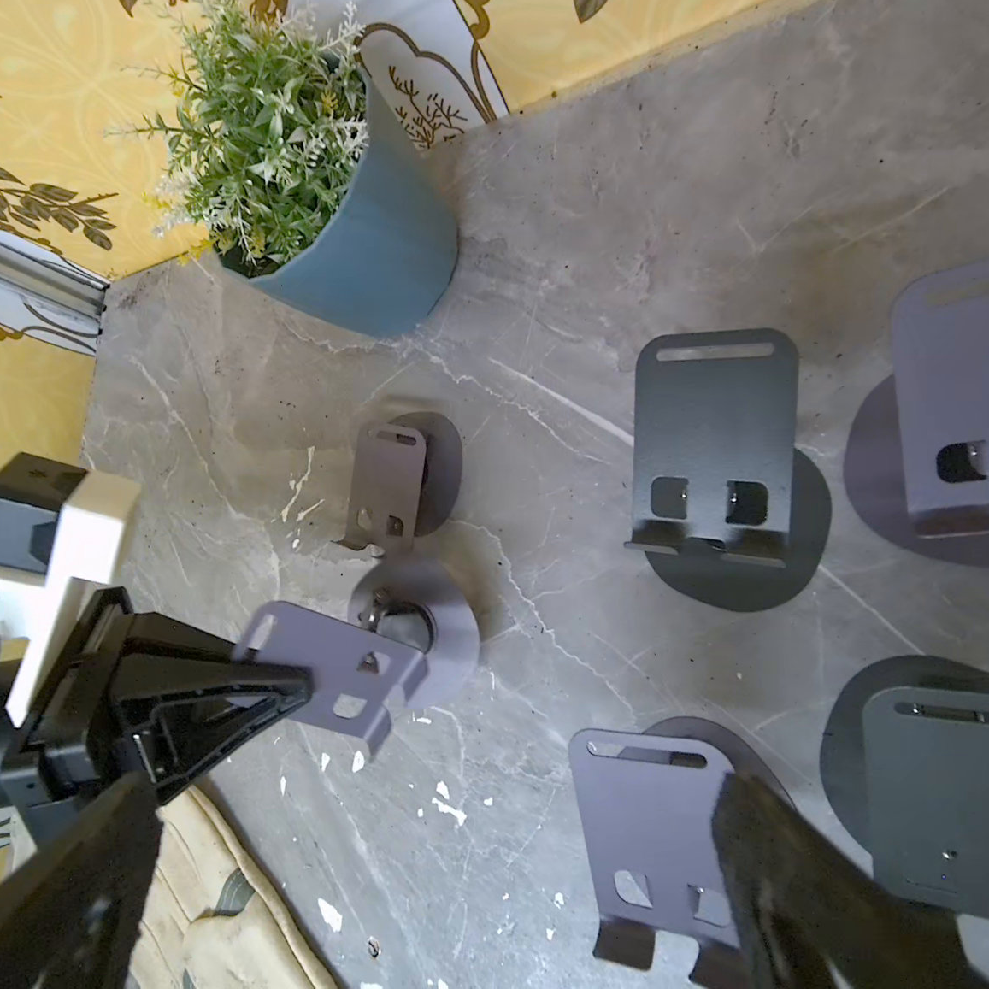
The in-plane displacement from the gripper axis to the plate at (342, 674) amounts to 3.8 centimetres to the left and 9.6 centimetres down.
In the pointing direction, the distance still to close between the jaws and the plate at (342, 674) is 12.8 centimetres.
